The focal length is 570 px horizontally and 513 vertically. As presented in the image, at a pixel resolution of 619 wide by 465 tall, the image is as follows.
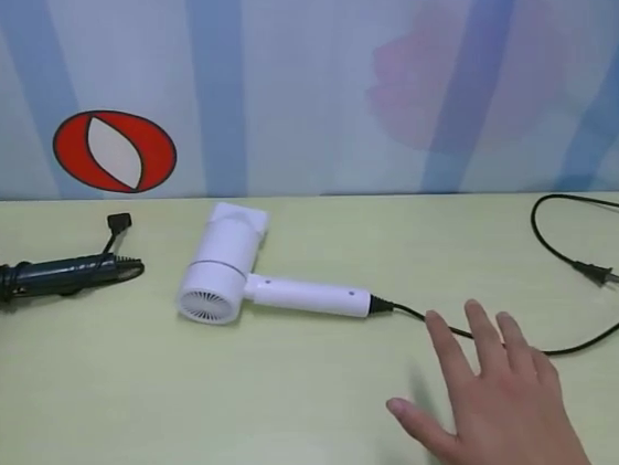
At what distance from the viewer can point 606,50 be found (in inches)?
24.26

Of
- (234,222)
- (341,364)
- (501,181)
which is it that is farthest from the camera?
(501,181)

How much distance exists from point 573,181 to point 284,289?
46.4cm

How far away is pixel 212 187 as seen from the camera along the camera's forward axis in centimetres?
74.0

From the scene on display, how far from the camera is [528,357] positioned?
0.460 m

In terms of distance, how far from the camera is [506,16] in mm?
570

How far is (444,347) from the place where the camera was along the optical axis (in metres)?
0.467

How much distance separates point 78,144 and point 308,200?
29.5 centimetres

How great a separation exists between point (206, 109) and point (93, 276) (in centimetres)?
23.7

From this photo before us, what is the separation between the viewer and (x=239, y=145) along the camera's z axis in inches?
27.08

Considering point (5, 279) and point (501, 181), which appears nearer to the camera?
point (5, 279)

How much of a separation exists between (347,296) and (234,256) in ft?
0.421

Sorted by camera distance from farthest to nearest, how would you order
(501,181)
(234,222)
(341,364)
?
1. (501,181)
2. (234,222)
3. (341,364)

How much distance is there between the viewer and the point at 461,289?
25.45 inches

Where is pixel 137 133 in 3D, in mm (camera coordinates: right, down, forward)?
(-202, -128, 660)

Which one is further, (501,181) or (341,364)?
(501,181)

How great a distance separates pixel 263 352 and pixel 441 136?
359mm

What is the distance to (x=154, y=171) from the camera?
70.3 cm

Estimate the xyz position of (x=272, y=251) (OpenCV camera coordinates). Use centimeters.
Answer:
(-4.4, 2.4, 67.8)

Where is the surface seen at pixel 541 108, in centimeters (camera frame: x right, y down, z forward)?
(28.2, -16.7, 68.1)

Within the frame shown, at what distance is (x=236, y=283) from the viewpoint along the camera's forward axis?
1.950 ft

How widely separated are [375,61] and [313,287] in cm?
27.8

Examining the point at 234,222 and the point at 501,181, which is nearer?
the point at 234,222
